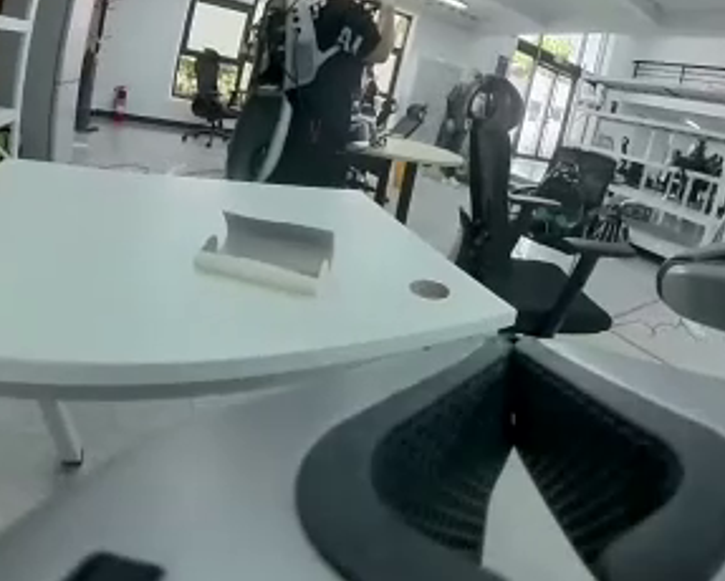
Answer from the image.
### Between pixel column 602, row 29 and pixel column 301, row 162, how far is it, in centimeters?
About 408.2 cm, straight-line.

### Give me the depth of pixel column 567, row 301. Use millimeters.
Pixel column 567, row 301 sits about 1060 mm away.

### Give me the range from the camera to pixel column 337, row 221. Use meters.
0.777 m or so.

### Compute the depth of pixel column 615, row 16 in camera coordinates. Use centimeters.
It's 293.5 cm away.

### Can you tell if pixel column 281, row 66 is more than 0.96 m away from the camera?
yes

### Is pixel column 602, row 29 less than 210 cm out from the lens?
no

